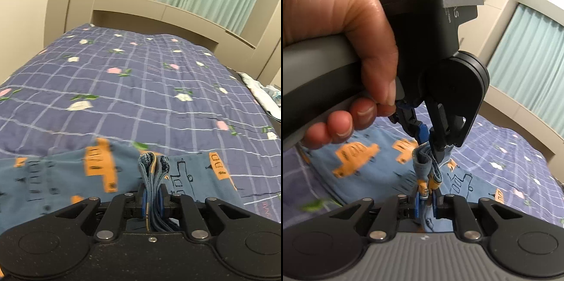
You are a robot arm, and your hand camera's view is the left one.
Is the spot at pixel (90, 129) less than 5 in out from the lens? no
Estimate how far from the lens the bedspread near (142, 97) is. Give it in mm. around 403 mm
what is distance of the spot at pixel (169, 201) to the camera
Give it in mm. around 103 mm
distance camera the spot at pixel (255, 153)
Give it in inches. around 13.6 in
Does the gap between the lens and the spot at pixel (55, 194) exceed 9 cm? yes
